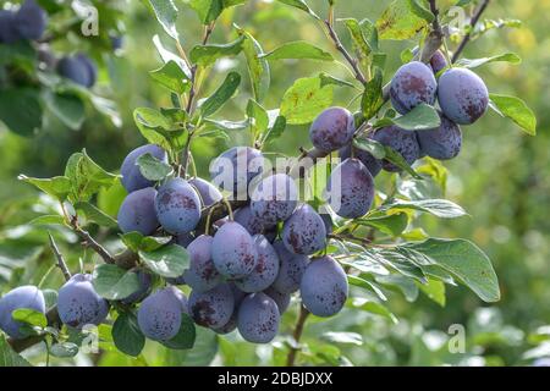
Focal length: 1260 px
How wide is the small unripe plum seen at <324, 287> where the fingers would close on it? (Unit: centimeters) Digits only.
3.1

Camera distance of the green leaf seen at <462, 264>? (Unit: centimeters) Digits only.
83.4

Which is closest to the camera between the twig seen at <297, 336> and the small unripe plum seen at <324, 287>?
small unripe plum

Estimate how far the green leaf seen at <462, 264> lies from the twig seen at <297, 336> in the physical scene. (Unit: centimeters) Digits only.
27.3

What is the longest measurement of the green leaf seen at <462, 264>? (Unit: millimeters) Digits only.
69

